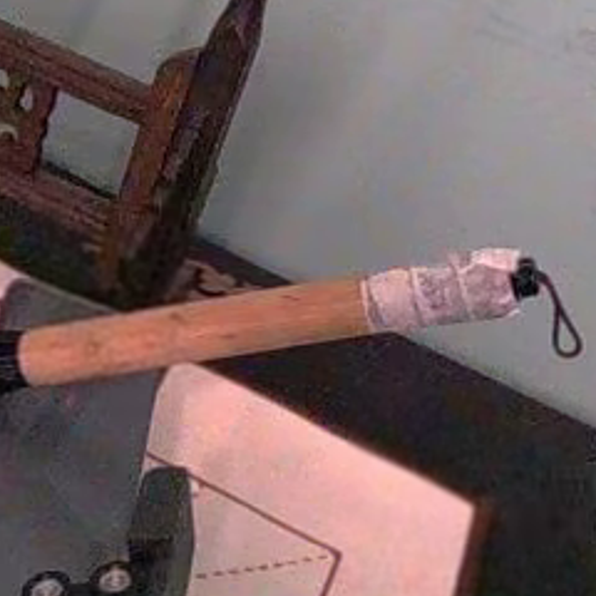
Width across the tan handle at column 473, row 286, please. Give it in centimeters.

Approximately 1.3 cm

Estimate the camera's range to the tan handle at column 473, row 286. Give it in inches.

Approximately 7.9 in

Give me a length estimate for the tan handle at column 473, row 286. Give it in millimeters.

Approximately 111 mm

